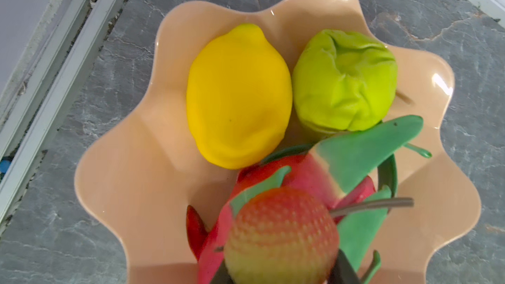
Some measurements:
Prompt: When sorting by increasing size, is it an error if the lemon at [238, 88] comes later than the pebbled strawberry at [280, 249]?
(A) no
(B) yes
Response: A

Prompt: Trimming the image upward from its lower edge, which of the pebbled strawberry at [280, 249] or the lemon is the first to be trimmed off?
(A) the pebbled strawberry
(B) the lemon
Response: A

Prompt: With fake shallow focus locked on the nearest part of the scene, which of the lemon or the pebbled strawberry at [280, 249] would look crisper?
(A) the lemon
(B) the pebbled strawberry
Response: B

Prompt: Photographed from the same distance, which would take up fewer pixels in the image, the pebbled strawberry at [280, 249] or the lemon?
(A) the lemon
(B) the pebbled strawberry
Response: B

